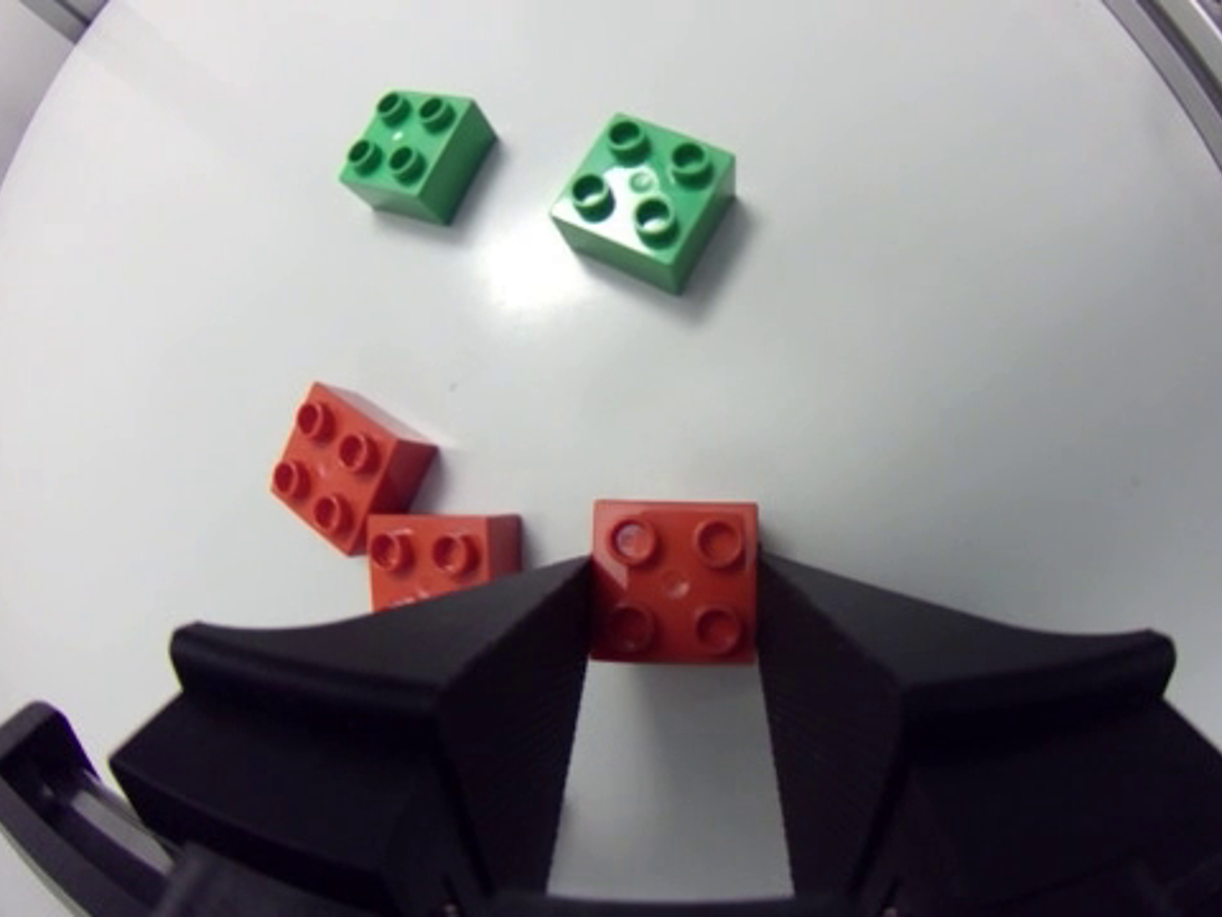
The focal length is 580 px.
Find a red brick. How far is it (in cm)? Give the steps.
Pixel: (675, 579)
Endpoints: (672, 663), (676, 503)
Span in pixels = √((676 − 672)² + (663 − 503)²) = 160 px
Physical span ≈ 3.1 cm
Distance from the camera = focal length × physical span / span in pixels = 580 × 3.1 / 160 = 11.2 cm
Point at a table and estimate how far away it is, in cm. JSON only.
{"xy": [1029, 383], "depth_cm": 12.3}
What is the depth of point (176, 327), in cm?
15.3
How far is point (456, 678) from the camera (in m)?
0.042
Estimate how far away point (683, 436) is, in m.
0.130
